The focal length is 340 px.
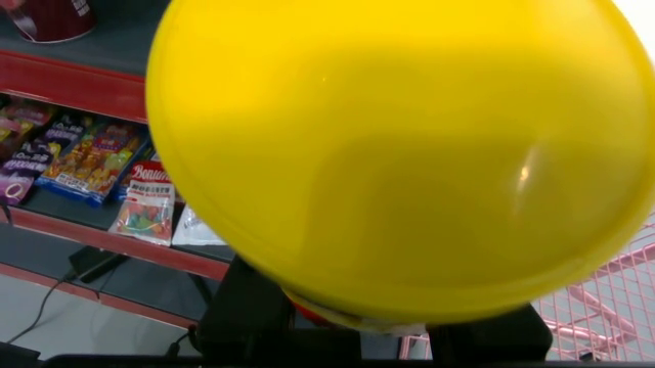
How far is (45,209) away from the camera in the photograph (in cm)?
67.8

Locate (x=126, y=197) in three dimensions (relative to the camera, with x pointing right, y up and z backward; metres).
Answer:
(-0.400, -0.029, -0.667)

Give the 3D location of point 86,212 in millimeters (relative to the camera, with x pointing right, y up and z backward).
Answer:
(-483, -58, -672)

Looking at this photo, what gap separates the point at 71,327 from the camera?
3.310 ft

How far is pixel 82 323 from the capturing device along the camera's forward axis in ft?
3.32

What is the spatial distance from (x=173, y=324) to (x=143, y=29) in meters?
0.91

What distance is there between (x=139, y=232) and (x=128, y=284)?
1.512ft

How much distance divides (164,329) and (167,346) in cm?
4.7

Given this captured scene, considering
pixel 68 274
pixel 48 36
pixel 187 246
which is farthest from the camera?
pixel 68 274

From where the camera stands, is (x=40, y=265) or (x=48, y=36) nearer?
(x=48, y=36)

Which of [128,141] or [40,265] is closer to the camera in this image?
[128,141]

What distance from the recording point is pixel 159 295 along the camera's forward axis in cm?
97.4

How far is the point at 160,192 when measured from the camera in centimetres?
65.9

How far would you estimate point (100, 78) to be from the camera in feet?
0.94

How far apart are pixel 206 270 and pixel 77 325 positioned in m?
0.69

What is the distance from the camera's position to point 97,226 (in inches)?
25.90

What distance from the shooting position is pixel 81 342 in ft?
3.25

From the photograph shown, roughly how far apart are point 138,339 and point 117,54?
98.0 cm

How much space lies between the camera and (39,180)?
691 millimetres

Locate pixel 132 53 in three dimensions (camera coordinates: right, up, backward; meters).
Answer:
(-0.171, 0.115, -0.294)

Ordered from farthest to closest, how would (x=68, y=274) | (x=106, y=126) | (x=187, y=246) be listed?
(x=68, y=274)
(x=106, y=126)
(x=187, y=246)

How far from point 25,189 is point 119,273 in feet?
1.35

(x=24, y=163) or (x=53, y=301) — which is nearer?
(x=24, y=163)
